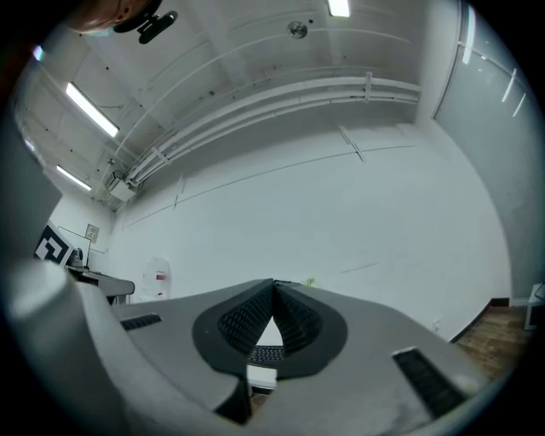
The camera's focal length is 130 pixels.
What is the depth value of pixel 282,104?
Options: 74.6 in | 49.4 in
49.4 in
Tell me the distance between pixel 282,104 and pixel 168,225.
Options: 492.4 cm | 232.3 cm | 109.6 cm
232.3 cm
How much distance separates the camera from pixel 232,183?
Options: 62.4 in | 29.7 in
62.4 in
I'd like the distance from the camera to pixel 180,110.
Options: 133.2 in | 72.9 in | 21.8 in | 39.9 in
72.9 in
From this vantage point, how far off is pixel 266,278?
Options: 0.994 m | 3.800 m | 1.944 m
0.994 m
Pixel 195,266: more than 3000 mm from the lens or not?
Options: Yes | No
No
